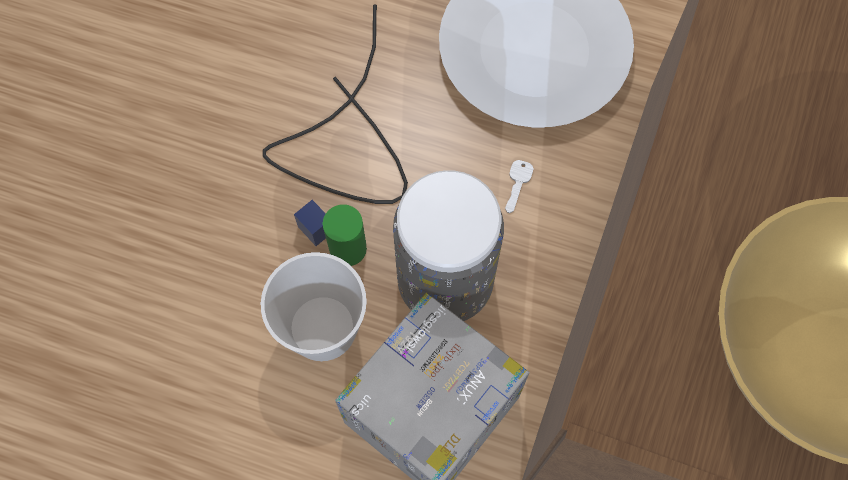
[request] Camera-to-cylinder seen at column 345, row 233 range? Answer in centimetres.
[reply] around 85.5 cm
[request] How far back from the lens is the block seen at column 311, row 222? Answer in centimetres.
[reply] around 89.3 cm
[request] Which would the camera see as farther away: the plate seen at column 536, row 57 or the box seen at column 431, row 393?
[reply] the plate
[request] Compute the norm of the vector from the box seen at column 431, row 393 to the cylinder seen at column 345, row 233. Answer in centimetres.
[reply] around 16.3 cm
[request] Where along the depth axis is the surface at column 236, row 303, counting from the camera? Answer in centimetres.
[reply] around 90.0 cm
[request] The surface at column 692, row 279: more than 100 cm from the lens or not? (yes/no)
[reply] no
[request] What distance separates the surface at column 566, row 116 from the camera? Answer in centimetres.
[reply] around 94.4 cm
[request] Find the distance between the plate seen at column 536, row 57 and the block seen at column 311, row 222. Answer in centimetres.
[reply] around 27.4 cm
